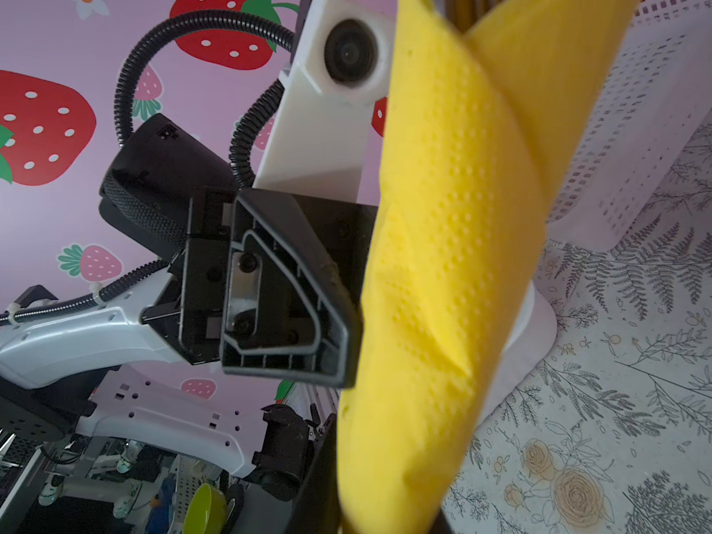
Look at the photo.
Of the spot at pixel 142,185 and the spot at pixel 519,437, which is a longer way from the camera?
=> spot at pixel 519,437
Which is the far one, the spot at pixel 486,254 or the spot at pixel 355,371?
=> spot at pixel 355,371
how far apart the spot at pixel 355,371 and the spot at pixel 142,185
Measure in cm. Digits only.
=> 17.0
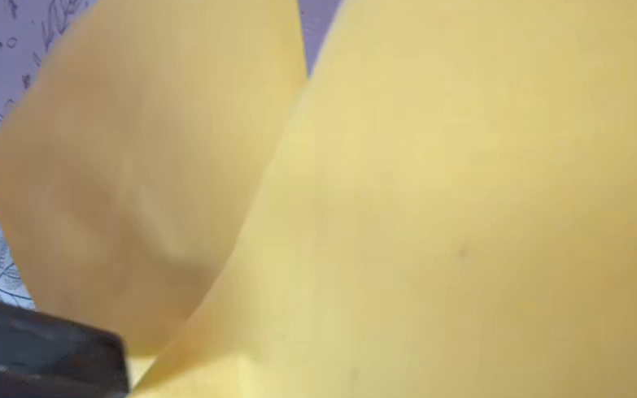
Of the spot at pixel 310,245 and the spot at pixel 195,360, which is a longer way from the camera?
=> spot at pixel 195,360
Which is the far one, the spot at pixel 13,162 or the spot at pixel 338,275?
=> spot at pixel 13,162
how far apart the spot at pixel 19,175 and the spot at pixel 13,162
Measure in cm. Digits only.
=> 0.4
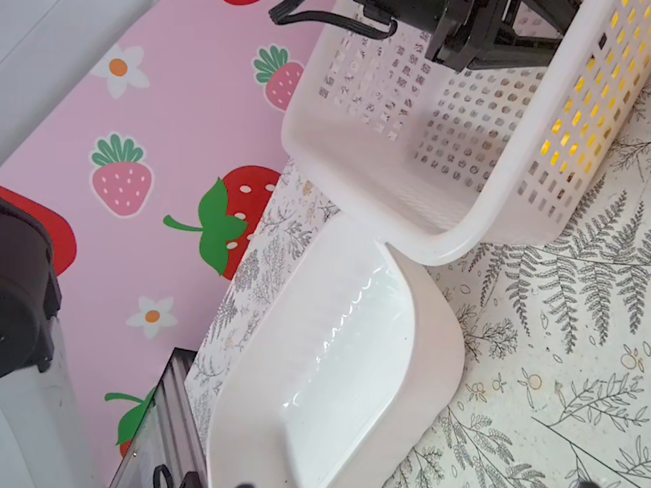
Of the spot at pixel 548,267 and the spot at pixel 119,476, which is a longer way from the camera?
=> spot at pixel 119,476
Which is the far one, the spot at pixel 399,437 or the spot at pixel 170,101?
=> spot at pixel 170,101
how far apart the spot at pixel 126,276 and the spot at pixel 399,437
Measure in cm. Digits only.
=> 51.5
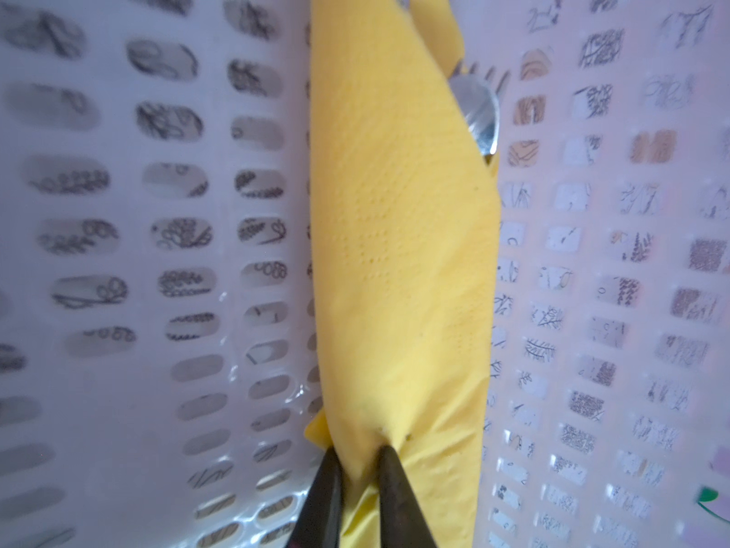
Of the spot at pixel 274,488 and the spot at pixel 60,437, which is a longer way from the camera?
=> spot at pixel 274,488
how far apart the spot at pixel 150,351 and the spot at pixel 273,223
Measure in cm. Digits only.
=> 3.7
